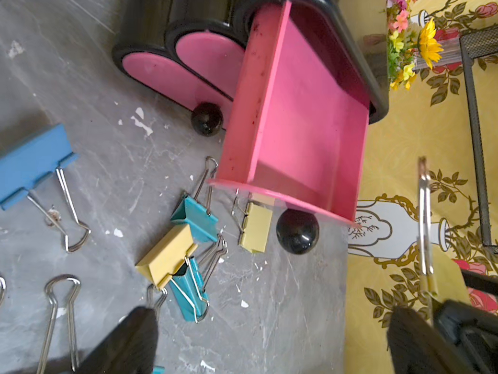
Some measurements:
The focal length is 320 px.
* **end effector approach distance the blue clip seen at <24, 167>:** 10.1 centimeters
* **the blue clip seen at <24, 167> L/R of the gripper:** left
